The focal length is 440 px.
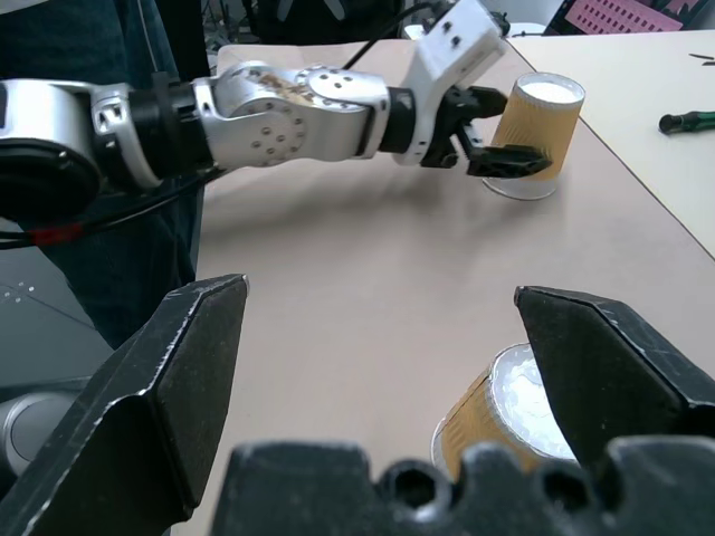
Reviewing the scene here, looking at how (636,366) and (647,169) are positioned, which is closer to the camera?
(636,366)

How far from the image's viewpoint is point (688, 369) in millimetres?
63

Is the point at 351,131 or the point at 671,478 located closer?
the point at 671,478

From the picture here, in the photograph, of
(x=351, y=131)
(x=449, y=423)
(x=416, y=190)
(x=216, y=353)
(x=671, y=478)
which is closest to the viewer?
(x=671, y=478)

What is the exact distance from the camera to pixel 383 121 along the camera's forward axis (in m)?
0.316

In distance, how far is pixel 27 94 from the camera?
0.808 ft

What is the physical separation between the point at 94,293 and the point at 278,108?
0.612 metres

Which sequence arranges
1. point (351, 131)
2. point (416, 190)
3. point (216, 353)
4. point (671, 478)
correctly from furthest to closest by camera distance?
1. point (416, 190)
2. point (351, 131)
3. point (216, 353)
4. point (671, 478)

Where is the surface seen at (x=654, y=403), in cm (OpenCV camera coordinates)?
(4.3, 1.9, 6.2)

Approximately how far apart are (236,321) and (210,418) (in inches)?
0.98

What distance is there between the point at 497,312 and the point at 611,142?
0.293 metres

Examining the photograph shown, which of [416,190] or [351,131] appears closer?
[351,131]

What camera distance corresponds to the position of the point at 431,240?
36.0cm

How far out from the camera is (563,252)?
1.164 feet

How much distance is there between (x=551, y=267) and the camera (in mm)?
343

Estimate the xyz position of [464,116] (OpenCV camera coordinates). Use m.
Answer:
(0.085, -0.114, 0.335)

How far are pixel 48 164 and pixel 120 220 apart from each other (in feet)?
0.280

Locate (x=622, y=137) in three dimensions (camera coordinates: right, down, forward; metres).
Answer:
(0.296, -0.141, 0.480)

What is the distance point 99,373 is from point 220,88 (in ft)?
0.851

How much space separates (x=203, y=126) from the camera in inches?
11.00

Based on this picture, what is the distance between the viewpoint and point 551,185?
0.393 metres

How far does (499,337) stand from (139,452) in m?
0.268

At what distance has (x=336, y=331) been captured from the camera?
0.970 feet
